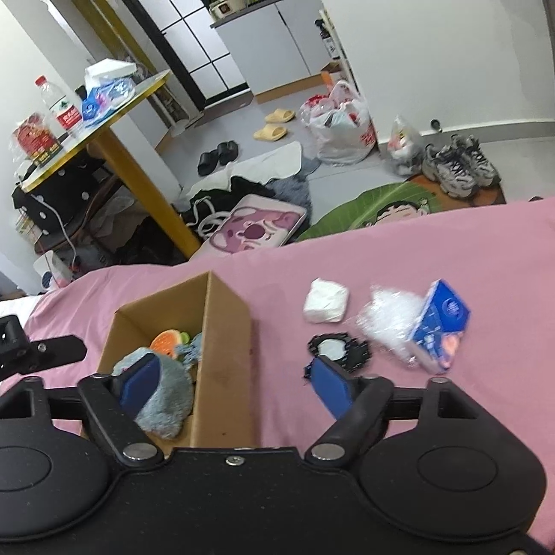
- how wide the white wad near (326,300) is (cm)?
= 4.6
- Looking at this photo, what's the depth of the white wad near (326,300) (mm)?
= 327
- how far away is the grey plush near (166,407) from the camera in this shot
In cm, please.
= 30.8
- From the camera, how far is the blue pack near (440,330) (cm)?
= 23.4
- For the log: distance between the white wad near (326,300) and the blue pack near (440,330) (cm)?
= 12.5
